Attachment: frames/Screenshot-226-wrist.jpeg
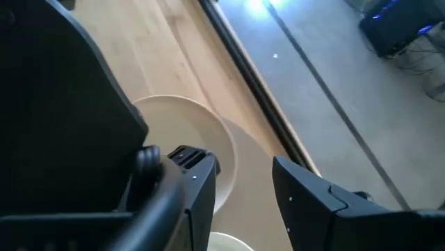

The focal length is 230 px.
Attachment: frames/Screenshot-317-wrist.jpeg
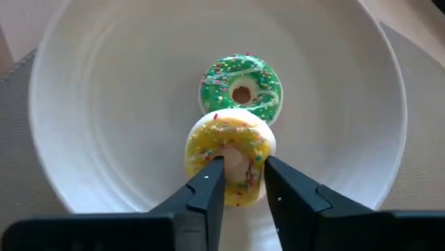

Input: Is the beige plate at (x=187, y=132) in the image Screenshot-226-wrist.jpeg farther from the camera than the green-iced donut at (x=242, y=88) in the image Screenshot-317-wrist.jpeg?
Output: yes
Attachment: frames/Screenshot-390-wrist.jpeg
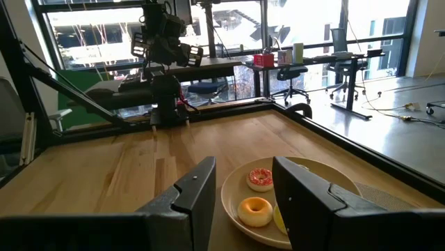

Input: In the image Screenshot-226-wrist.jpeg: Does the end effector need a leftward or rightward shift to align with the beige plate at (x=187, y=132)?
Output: left
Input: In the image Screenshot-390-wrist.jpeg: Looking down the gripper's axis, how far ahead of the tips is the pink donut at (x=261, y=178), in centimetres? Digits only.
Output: 22.6
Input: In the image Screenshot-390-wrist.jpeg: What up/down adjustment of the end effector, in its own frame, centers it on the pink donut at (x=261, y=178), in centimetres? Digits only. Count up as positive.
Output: -15.8
